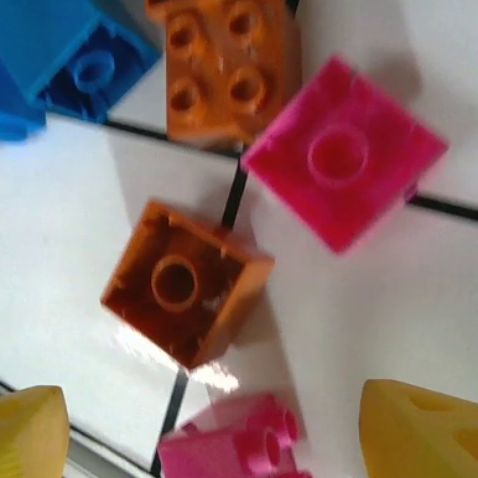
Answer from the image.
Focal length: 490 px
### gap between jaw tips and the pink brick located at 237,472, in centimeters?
2.5

